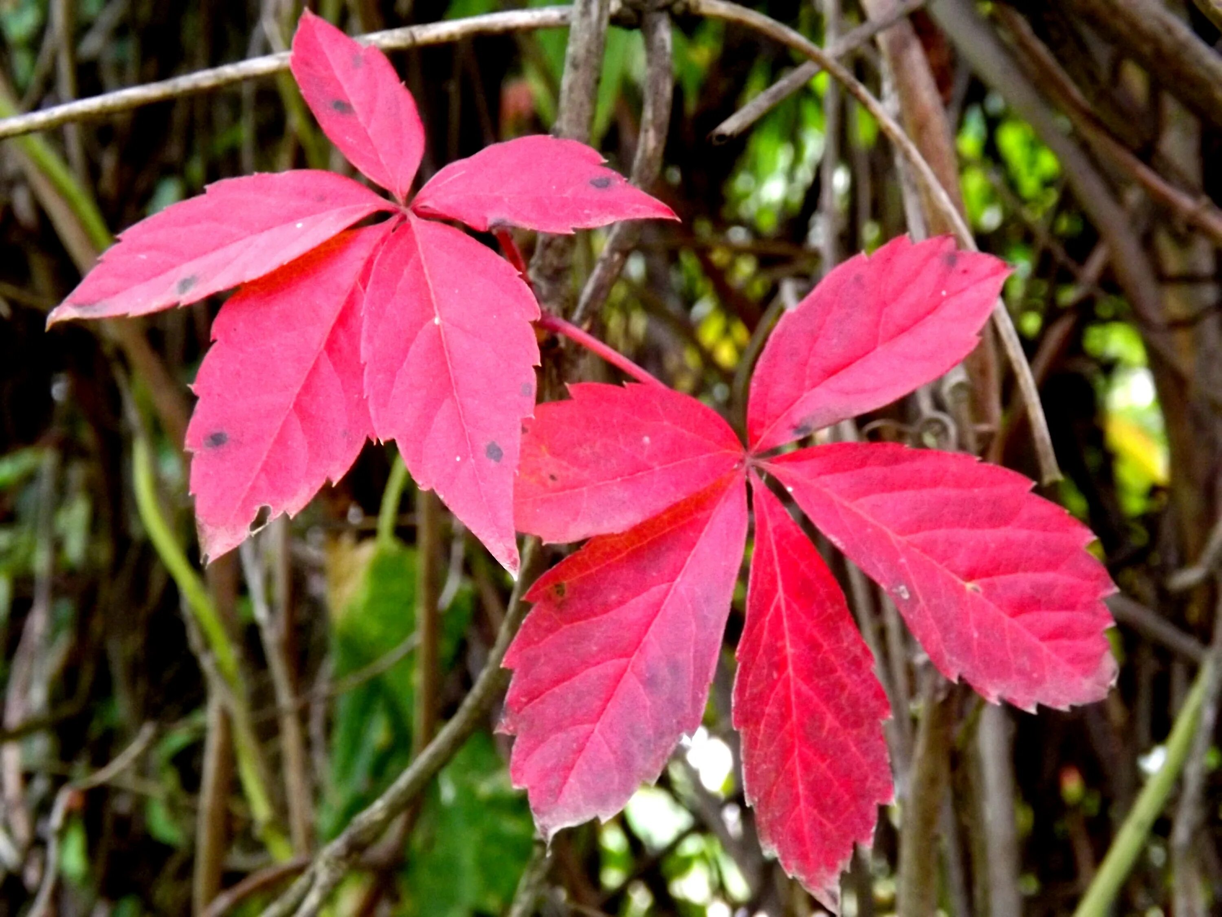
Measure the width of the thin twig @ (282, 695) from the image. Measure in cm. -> 0.4 cm.
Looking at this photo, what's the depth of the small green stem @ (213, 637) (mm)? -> 333 mm.
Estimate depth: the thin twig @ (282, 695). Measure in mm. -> 355 mm.
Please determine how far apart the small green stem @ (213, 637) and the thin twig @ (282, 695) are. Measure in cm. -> 3.0 cm.
